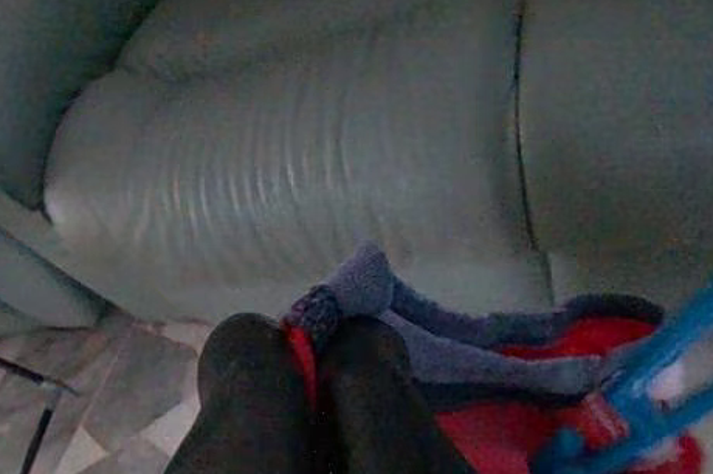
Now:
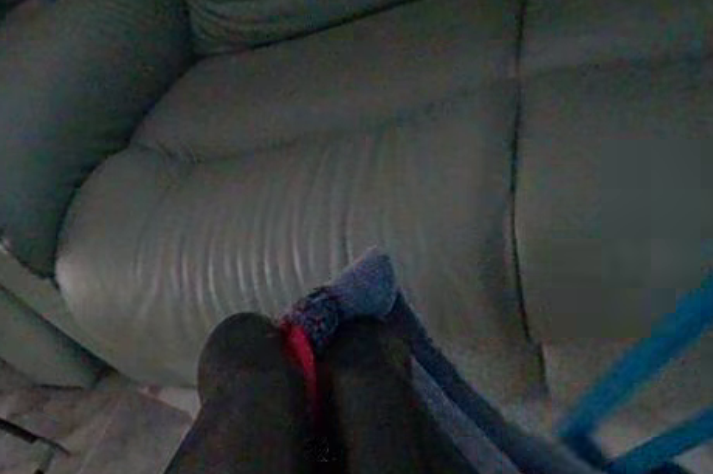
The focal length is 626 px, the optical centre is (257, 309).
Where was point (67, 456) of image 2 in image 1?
[74, 395]
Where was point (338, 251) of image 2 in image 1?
[334, 166]
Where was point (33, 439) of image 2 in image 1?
[40, 380]
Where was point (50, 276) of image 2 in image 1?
[40, 209]
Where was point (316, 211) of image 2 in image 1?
[310, 122]
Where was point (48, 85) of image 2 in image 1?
[25, 7]
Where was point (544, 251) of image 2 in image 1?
[552, 149]
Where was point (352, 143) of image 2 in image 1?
[346, 47]
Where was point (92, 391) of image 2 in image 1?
[96, 330]
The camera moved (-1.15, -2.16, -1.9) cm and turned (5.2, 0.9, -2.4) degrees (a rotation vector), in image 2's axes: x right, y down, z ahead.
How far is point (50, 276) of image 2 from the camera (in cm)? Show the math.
Match in image 1: (40, 209)
Lens distortion: small
Corrected for the turn = (40, 209) rotated by (-5.2, -0.9, 2.4) degrees = (35, 257)
Disparity in y = 257 - 276 = -19 px
Pixels from centre = 257 - 309 = -52 px
Depth = (focal length * move down - pixels from centre * move ahead) / disparity = (626 * (-2.16) - (-52) * (-1.9)) / (-19) = (-1352.16 - 98.8) / (-19) = -1450.96 / (-19) = 76.4 cm
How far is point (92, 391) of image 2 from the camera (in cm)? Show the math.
Match in image 1: (96, 330)
Lens distortion: small
Corrected for the turn = (96, 330) rotated by (-5.2, -0.9, 2.4) degrees = (82, 380)
Disparity in y = 380 - 391 = -11 px
Pixels from centre = 380 - 309 = 71 px
Depth = (focal length * move down - pixels from centre * move ahead) / disparity = (626 * (-2.16) - 71 * (-1.9)) / (-11) = (-1352.16 - (-134.9)) / (-11) = -1217.26 / (-11) = 110.7 cm
